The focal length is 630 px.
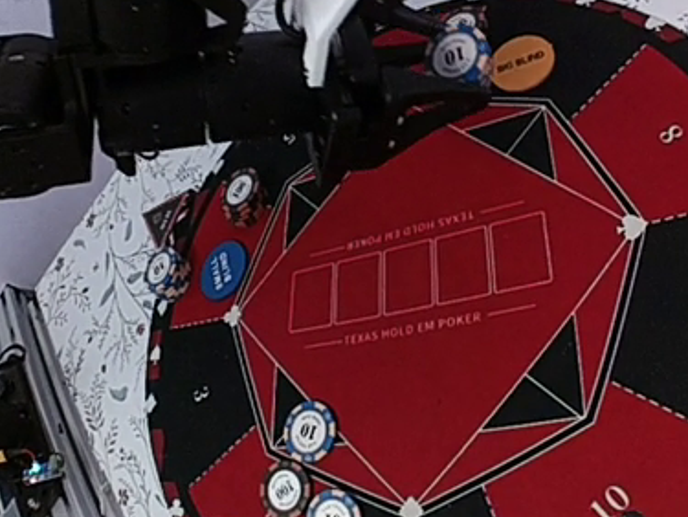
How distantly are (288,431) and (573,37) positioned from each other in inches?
12.92

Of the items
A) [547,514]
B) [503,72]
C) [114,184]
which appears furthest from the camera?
[114,184]

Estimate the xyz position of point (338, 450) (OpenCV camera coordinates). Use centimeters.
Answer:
(-0.5, 11.8, 37.4)

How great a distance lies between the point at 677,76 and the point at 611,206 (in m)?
0.100

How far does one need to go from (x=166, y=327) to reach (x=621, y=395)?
1.178 ft

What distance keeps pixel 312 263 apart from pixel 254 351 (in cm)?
7.6

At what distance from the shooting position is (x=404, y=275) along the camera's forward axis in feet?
1.299

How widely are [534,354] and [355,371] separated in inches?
4.56

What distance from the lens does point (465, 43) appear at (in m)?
0.331

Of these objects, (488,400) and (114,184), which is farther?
(114,184)

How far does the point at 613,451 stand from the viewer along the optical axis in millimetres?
284

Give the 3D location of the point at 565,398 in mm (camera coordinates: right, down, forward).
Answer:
(115, 75, 309)

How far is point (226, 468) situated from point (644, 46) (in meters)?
0.401

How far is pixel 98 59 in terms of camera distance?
25.7 cm

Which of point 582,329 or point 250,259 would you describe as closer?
point 582,329

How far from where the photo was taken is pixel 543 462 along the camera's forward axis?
11.91 inches

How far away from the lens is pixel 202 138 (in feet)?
0.992

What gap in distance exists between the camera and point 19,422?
552 millimetres

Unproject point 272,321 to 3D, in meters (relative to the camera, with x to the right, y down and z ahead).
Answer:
(-0.051, 0.045, 0.443)

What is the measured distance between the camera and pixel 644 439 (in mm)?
277

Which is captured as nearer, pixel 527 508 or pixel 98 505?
pixel 527 508

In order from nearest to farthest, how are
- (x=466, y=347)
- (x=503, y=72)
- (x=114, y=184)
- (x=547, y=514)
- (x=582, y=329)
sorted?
(x=547, y=514)
(x=582, y=329)
(x=466, y=347)
(x=503, y=72)
(x=114, y=184)

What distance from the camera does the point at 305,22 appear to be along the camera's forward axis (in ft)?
0.912
